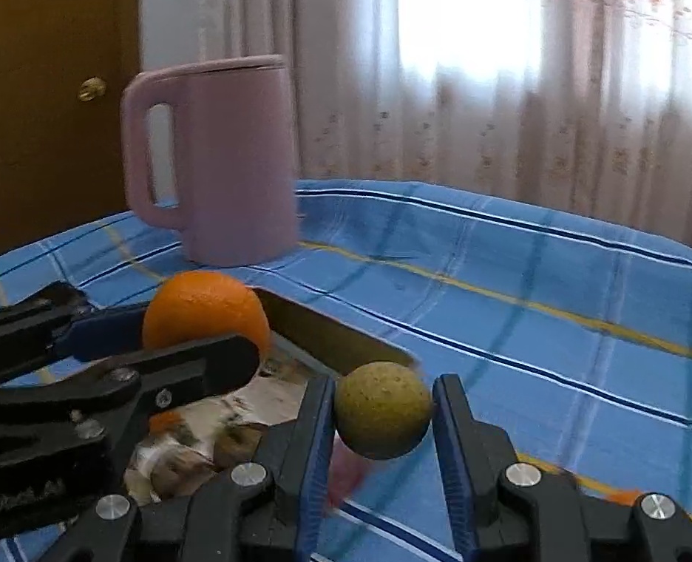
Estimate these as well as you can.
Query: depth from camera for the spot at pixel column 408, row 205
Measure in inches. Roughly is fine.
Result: The depth is 18 inches.
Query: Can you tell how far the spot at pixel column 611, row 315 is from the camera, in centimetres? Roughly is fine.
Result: Somewhere near 32 centimetres.
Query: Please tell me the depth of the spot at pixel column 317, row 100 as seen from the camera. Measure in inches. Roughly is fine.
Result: Roughly 41 inches from the viewpoint.
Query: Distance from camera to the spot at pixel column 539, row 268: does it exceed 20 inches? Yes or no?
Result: No
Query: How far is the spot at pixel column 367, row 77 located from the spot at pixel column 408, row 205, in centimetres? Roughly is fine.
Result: Roughly 71 centimetres.
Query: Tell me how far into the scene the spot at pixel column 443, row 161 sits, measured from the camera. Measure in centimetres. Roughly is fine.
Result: Roughly 125 centimetres.
